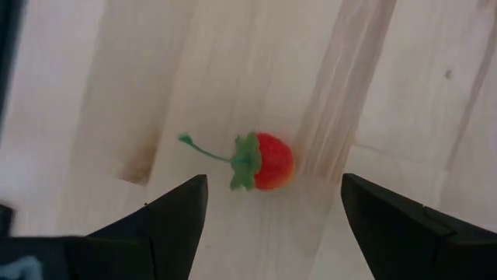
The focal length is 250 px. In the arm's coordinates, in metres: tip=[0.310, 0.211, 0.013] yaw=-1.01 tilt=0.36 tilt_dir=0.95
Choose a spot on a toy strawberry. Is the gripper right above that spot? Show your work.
Toy strawberry: pixel (264, 162)
Where the gripper would land: (274, 184)
Error right in the image ≈ -0.004 m
Error up in the image ≈ 0.010 m
Image right, in the arm's axes = (cos(yaw), sin(yaw)) = (cos(-1.01), sin(-1.01)) = (0.532, -0.847)
Image up, in the arm's axes = (-sin(yaw), cos(yaw)) = (0.847, 0.532)
Move = error right × image right + error up × image up = -0.004 × (0.532, -0.847) + 0.010 × (0.847, 0.532) = (0.006, 0.009) m
New position = tip + move = (0.310, 0.211) + (0.006, 0.009) = (0.316, 0.220) m
Length of the move = √(0.006² + 0.009²) = 0.011 m
Lined up (within 0.02 m)? 0.011 < 0.02, so yes
